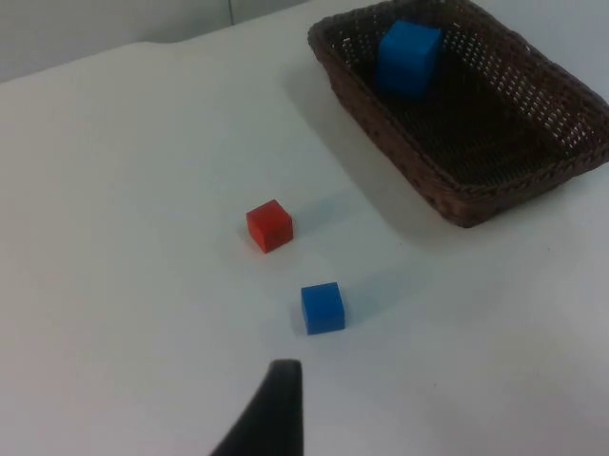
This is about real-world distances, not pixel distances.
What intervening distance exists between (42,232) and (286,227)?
220mm

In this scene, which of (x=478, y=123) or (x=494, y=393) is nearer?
(x=494, y=393)

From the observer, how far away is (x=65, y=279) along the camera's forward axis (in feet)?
1.600

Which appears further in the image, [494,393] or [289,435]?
[494,393]

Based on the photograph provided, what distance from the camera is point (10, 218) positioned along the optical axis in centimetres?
53.3

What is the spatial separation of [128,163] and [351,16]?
10.94 inches

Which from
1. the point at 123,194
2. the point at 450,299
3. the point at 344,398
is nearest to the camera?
the point at 344,398

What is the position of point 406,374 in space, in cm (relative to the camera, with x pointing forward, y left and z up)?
(42.6, -7.2, -9.9)

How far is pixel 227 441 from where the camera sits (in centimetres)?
11.4

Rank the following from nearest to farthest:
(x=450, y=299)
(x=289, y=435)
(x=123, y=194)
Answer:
(x=289, y=435), (x=450, y=299), (x=123, y=194)

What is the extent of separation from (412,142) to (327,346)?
18.3cm

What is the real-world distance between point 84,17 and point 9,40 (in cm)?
8.4

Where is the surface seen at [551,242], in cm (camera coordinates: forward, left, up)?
(50.5, -20.9, -0.4)

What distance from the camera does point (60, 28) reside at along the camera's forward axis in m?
0.666

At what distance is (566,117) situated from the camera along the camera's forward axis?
0.548 meters

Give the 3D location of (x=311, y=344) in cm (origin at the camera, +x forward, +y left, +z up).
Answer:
(44.4, -0.3, -8.1)

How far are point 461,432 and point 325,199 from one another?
0.239 metres

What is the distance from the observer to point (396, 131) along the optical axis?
0.497 meters

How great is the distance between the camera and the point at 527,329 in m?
0.450

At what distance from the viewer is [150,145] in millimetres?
597

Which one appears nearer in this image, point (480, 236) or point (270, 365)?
point (270, 365)

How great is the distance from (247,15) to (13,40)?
0.940 ft

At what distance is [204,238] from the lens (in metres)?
0.514
